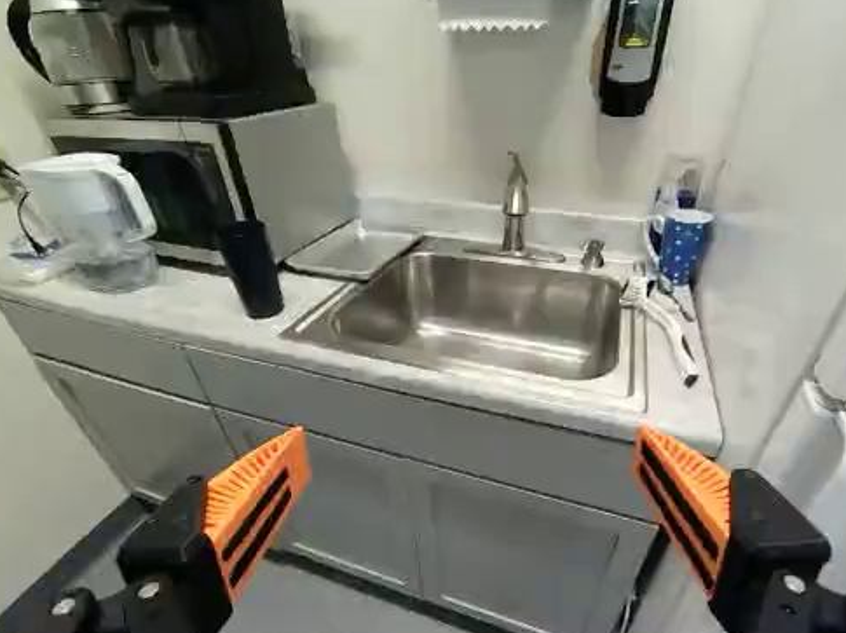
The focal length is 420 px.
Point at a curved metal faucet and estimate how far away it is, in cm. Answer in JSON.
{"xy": [517, 206], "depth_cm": 97.6}
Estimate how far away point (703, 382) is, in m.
0.640
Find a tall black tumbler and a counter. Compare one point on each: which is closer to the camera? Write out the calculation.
Tall black tumbler: at (257, 272), depth ≈ 77.1 cm
Counter: at (180, 304), depth ≈ 87.1 cm
Comparison: 77.1 < 87.1
Closer to the camera: tall black tumbler
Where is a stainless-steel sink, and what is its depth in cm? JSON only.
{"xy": [470, 318], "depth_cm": 112.8}
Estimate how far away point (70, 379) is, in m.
1.079
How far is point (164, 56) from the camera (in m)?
0.843
